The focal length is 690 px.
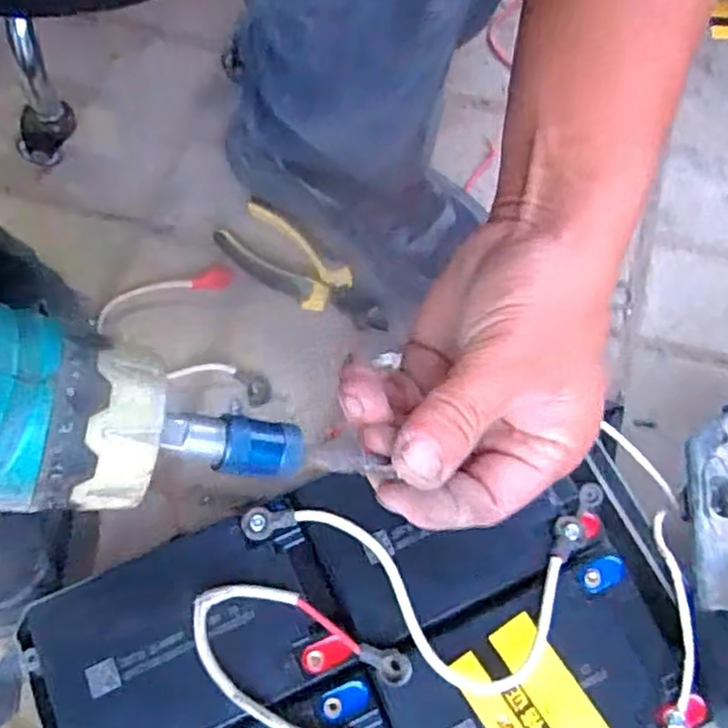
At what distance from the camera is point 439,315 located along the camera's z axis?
10.77 inches

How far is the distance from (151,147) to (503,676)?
1.657ft

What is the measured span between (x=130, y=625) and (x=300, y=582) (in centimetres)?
9.0

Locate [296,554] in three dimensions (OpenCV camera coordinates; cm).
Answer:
(-3.7, 10.4, 36.7)

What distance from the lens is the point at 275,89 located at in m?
0.387

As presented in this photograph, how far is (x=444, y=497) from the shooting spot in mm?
228

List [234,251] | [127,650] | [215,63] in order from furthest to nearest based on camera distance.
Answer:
[215,63], [234,251], [127,650]

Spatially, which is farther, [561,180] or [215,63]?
[215,63]

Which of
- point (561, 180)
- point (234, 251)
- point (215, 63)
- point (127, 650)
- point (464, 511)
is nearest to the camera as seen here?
point (464, 511)

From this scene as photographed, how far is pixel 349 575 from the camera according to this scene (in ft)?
1.176

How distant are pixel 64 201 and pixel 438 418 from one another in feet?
1.553

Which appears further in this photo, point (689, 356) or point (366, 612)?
point (689, 356)

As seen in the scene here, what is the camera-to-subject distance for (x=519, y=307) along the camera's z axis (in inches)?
9.12

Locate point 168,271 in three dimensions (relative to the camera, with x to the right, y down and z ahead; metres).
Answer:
(-0.155, -0.073, 0.544)

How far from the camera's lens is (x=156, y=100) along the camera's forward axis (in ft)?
2.040

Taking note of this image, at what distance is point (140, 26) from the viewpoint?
0.646 metres

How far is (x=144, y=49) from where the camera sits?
0.636m

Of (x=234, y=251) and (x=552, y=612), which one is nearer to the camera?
(x=552, y=612)

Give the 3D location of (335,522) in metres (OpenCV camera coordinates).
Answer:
(-0.015, 0.086, 0.367)

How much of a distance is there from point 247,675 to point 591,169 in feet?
0.912

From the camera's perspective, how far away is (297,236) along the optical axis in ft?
1.792

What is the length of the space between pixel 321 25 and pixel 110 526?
0.342 meters

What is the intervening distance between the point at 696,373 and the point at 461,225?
0.724 ft
